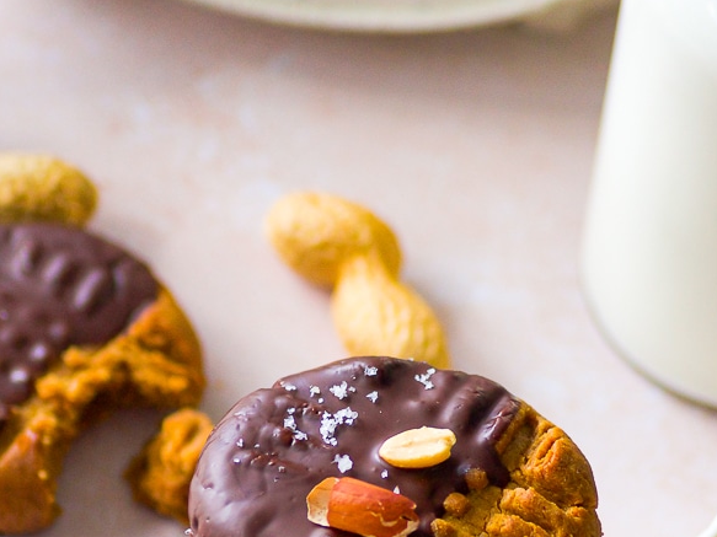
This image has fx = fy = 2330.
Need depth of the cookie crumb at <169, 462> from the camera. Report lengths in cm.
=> 41.2 centimetres
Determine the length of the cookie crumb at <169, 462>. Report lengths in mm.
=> 19 millimetres
